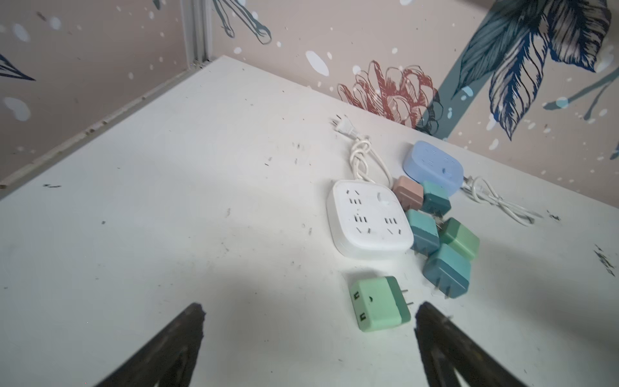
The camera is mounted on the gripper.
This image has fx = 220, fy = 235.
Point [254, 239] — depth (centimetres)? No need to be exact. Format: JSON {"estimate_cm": 24}
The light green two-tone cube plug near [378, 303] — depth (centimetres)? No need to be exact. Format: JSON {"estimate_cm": 20}
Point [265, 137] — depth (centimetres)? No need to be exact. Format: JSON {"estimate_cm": 36}
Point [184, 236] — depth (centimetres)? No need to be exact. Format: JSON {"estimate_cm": 22}
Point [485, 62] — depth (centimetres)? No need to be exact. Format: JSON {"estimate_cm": 45}
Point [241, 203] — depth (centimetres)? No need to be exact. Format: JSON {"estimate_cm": 26}
